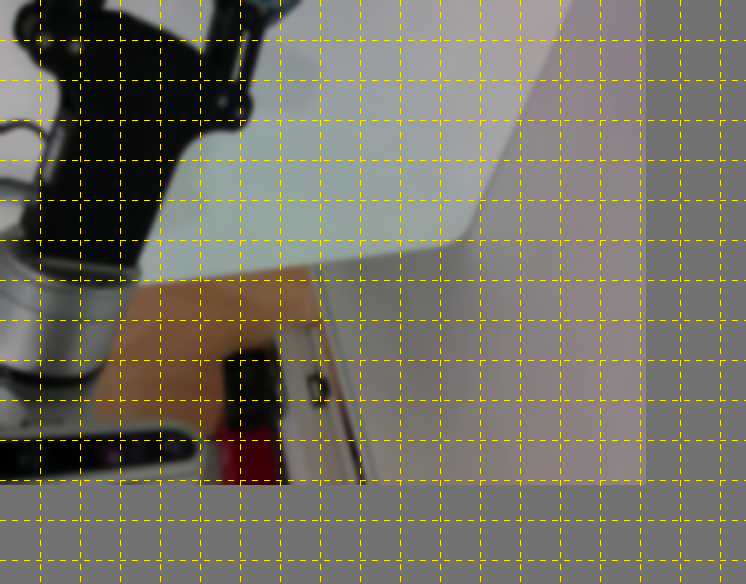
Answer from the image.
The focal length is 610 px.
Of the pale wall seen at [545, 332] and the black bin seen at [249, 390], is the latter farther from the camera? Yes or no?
Yes.
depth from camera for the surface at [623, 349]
Around 18.3 inches.
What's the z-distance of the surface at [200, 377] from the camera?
Around 90.6 inches.
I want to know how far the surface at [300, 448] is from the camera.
Around 79.4 inches.
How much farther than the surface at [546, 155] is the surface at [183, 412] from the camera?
Around 77.3 inches.
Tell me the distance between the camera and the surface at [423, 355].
Around 34.0 inches.
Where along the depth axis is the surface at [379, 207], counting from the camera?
Around 24.3 inches.
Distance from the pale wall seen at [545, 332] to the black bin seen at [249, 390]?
Around 67.4 inches.
